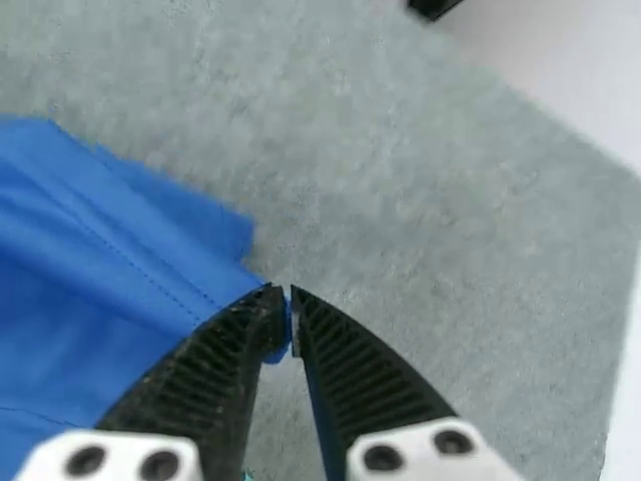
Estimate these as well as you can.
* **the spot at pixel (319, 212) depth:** 0.334 metres.
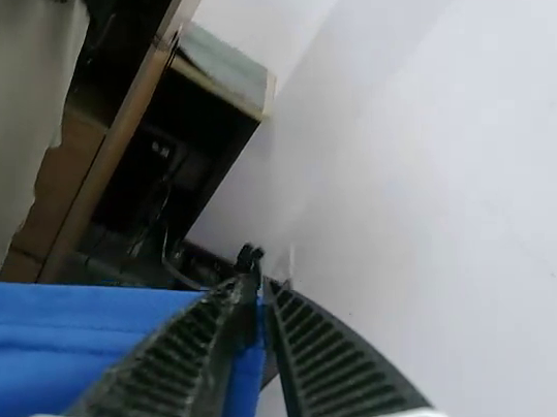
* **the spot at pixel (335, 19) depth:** 1.274 metres.
